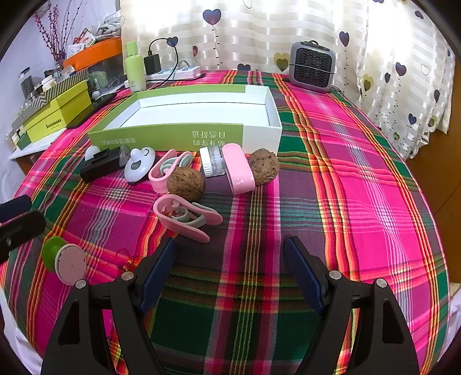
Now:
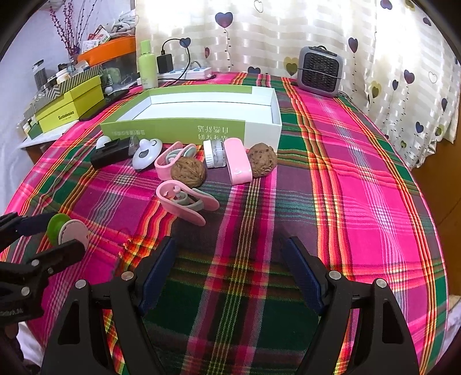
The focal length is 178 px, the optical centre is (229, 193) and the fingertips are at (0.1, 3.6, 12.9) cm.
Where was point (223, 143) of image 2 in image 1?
[221, 150]
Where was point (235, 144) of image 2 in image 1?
[234, 151]
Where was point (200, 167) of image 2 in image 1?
[198, 178]
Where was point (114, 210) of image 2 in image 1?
[110, 228]
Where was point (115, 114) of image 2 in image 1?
[104, 121]
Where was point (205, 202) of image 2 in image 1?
[208, 217]
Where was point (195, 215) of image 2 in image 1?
[198, 233]
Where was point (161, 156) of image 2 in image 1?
[155, 167]
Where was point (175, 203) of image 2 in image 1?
[175, 221]
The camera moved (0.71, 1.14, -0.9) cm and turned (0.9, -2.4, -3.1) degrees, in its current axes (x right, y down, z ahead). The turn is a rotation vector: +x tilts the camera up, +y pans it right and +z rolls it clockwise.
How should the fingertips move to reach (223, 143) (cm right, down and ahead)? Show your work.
Same point in image 1: (221, 150)
Lens distortion: small
Corrected for the turn = (221, 150) rotated by (-0.9, 2.4, 3.1) degrees = (231, 153)
Disparity in y = 153 - 143 = 10 px
Pixels from centre = 153 - 193 = -40 px
Depth = (focal length × move down - pixels from centre × move ahead) / disparity = (178 × 1.14 - (-40) × (-0.9)) / 10 = (202.92 - 36) / 10 = 166.92 / 10 = 16.7 cm
Right of the camera = (x - centre x) × depth / focal length = (223 - 229) × 16.7 / 178 = -0.6 cm
Down from the camera = (y - centre y) × depth / focal length = (143 - 193) × 16.7 / 178 = -4.7 cm
From the fingertips = (right, down, depth) - fingertips = (-0.6, -4.7, 16.7) - (0.1, 3.6, 12.9) = (-0.7, -8.3, 3.8) cm
Between the fingers? no
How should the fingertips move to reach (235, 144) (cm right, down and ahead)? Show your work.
Same point in image 1: (234, 151)
Lens distortion: small
Corrected for the turn = (234, 151) rotated by (-0.9, 2.4, 3.1) degrees = (244, 154)
Disparity in y = 154 - 144 = 10 px
Pixels from centre = 154 - 193 = -39 px
Depth = (focal length × move down - pixels from centre × move ahead) / disparity = (178 × 1.14 - (-39) × (-0.9)) / 10 = (202.92 - 35.1) / 10 = 167.82 / 10 = 16.8 cm
Right of the camera = (x - centre x) × depth / focal length = (235 - 229) × 16.8 / 178 = 0.6 cm
Down from the camera = (y - centre y) × depth / focal length = (144 - 193) × 16.8 / 178 = -4.6 cm
From the fingertips = (right, down, depth) - fingertips = (0.6, -4.6, 16.8) - (0.1, 3.6, 12.9) = (0.5, -8.2, 3.9) cm
Between the fingers? no
